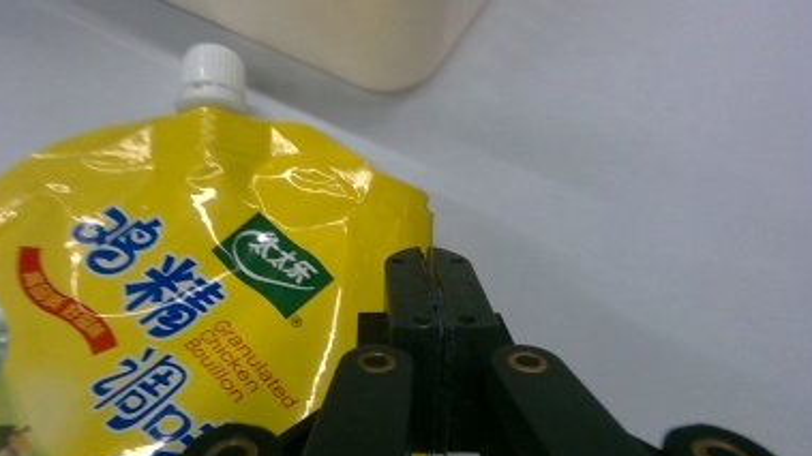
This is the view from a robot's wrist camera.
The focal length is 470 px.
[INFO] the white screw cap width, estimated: 1.9 cm
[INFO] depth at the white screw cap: 13.5 cm
